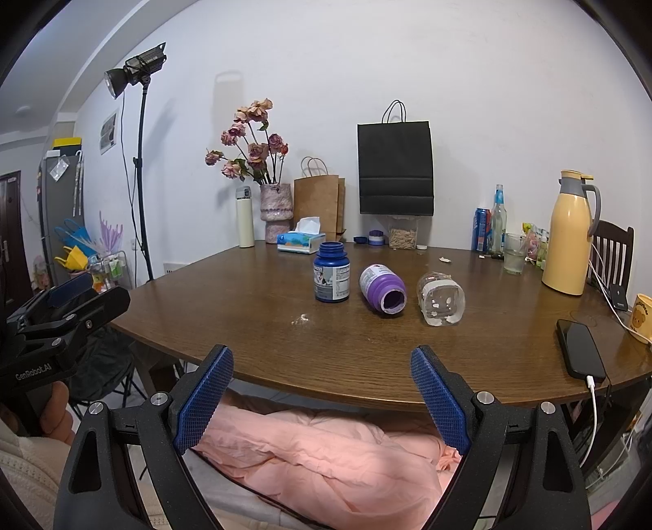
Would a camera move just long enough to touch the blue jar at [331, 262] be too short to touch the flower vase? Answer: yes
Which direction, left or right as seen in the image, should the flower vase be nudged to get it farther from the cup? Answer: left
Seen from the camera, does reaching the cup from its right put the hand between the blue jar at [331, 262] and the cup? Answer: no
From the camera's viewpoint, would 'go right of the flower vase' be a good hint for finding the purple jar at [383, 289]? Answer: yes
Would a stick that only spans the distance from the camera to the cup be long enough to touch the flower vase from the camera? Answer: no
